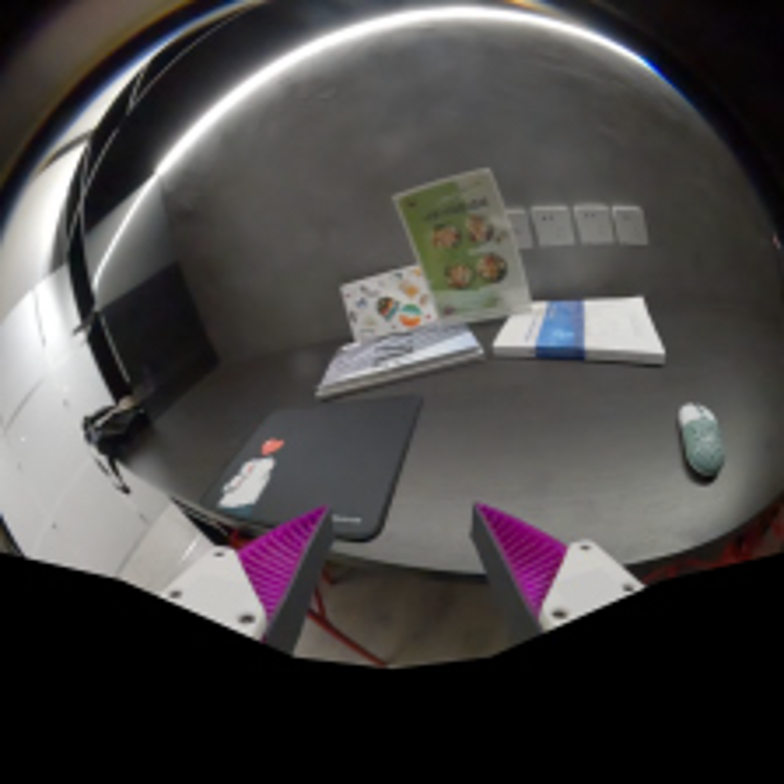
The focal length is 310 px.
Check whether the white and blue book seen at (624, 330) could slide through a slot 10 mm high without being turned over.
No
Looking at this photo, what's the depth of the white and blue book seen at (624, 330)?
394 mm
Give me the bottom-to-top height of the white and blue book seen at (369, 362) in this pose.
21 mm
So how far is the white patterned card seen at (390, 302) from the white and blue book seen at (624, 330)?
516 mm
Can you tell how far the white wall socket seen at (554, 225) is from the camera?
517 mm
